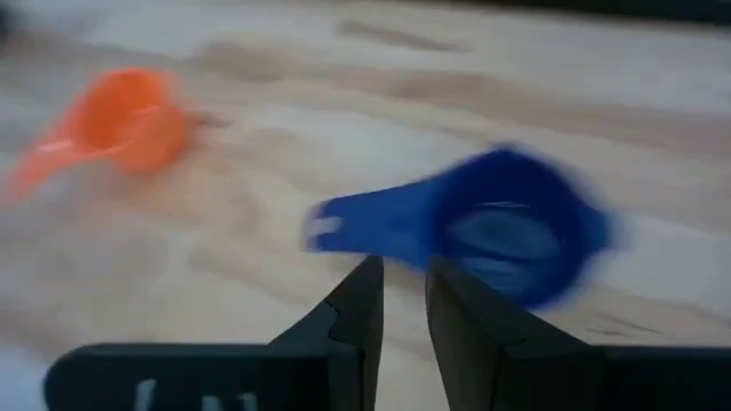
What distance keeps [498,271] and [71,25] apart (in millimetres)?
457

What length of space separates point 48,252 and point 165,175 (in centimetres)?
10.1

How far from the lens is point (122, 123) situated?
0.272 meters

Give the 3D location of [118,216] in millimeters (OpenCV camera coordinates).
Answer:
(-179, 5, 260)

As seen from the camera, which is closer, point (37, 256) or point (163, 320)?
point (163, 320)

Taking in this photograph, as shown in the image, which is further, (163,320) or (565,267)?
(163,320)

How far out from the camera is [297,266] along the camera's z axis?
0.703 feet

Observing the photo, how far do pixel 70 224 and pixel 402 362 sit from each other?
0.259 m

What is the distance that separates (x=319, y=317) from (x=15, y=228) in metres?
0.336

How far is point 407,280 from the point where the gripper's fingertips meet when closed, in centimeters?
9.0

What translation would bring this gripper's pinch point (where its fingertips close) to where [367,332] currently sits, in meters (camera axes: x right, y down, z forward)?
(-0.011, 0.002, -0.047)

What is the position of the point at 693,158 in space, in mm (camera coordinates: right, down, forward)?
(162, -25, 184)

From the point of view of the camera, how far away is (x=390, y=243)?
0.169 metres

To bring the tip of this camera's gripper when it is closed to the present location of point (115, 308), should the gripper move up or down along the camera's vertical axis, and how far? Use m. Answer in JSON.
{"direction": "down", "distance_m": 0.045}

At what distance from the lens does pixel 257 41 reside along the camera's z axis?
0.961 ft

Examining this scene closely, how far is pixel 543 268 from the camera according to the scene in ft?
0.578

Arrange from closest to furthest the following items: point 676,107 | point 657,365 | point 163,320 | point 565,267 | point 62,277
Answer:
point 657,365 → point 565,267 → point 676,107 → point 163,320 → point 62,277

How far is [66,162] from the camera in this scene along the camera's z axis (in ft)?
0.787

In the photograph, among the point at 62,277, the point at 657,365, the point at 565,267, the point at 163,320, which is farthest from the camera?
the point at 62,277

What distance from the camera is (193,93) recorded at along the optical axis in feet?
0.944

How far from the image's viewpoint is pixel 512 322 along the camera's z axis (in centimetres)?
6.6

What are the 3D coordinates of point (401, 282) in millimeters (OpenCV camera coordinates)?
(16, 39, 197)

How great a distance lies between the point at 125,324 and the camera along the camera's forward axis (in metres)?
0.226

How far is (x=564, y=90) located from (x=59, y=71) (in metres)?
0.425

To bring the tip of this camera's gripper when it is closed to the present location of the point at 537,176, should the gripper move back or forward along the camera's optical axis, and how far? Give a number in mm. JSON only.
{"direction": "forward", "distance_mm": 60}

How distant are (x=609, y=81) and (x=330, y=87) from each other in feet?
0.564

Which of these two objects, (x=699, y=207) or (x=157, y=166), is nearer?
(x=699, y=207)
